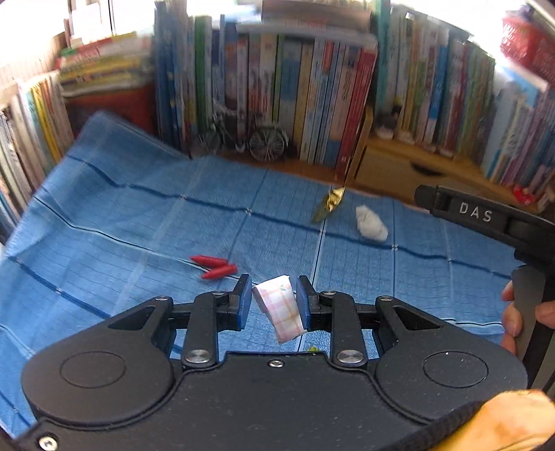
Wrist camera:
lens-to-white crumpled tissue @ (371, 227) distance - 35.3 cm
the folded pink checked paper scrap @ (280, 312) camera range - 13.0 cm
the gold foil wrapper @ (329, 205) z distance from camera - 36.1 cm
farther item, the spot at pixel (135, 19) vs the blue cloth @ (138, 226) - The spot at pixel (135, 19)
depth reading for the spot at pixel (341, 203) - 40.5 cm
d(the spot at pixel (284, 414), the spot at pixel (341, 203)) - 38.2 cm
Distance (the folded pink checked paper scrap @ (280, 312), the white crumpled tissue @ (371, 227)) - 26.2 cm
